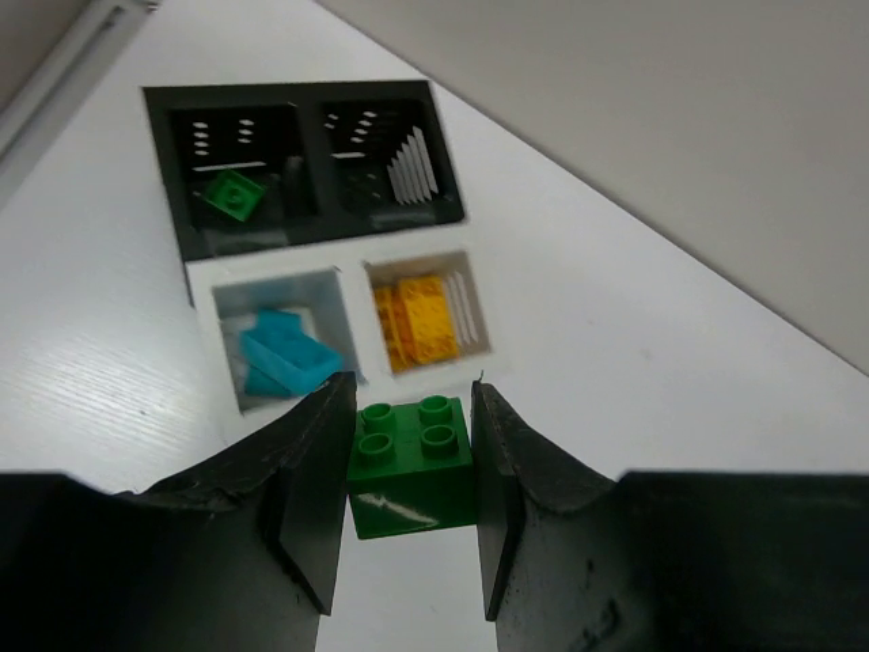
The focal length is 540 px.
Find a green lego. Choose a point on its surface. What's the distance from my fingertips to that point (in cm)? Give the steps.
Where the fingertips would meet: pixel (412, 390), depth ~ 14.9 cm
Green lego: pixel (412, 465), depth ~ 13.1 cm
Forward = object depth - fingertip depth = 13.1 - 14.9 = -1.8 cm
Right of the fingertips ~ 0.1 cm
Down from the fingertips ~ 1.6 cm
Straight-line distance = sqrt(forward**2 + right**2 + down**2) = sqrt((-1.8)**2 + 0.1**2 + 1.6**2) = 2.4 cm
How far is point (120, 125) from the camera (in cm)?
42.0
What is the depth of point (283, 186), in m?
0.420
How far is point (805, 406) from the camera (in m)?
0.675
